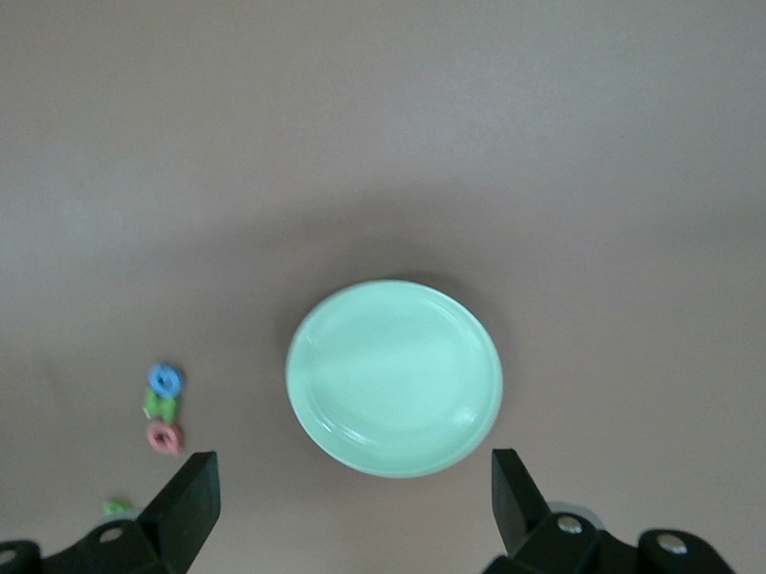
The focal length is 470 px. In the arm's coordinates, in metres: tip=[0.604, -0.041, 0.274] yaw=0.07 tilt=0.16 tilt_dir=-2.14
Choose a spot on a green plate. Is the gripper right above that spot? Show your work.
Green plate: pixel (396, 376)
Where the gripper would land: (398, 284)
Offset right in the picture ≈ -0.004 m
Offset up in the picture ≈ -0.096 m
Picture right, in the arm's axes = (cos(yaw), sin(yaw)) = (cos(0.07), sin(0.07)) = (0.998, 0.070)
Picture up, in the arm's axes = (-sin(yaw), cos(yaw)) = (-0.070, 0.998)
Move = offset right × picture right + offset up × picture up = -0.004 × (0.998, 0.070) + (-0.096) × (-0.070, 0.998) = (0.003, -0.096) m
Goal = tip + move = (0.604, -0.041) + (0.003, -0.096) = (0.607, -0.137) m
Length of the move = √(0.003² + (-0.096)²) = 0.096 m
Lined up (within 0.02 m)? 0.096 ≥ 0.02, so no
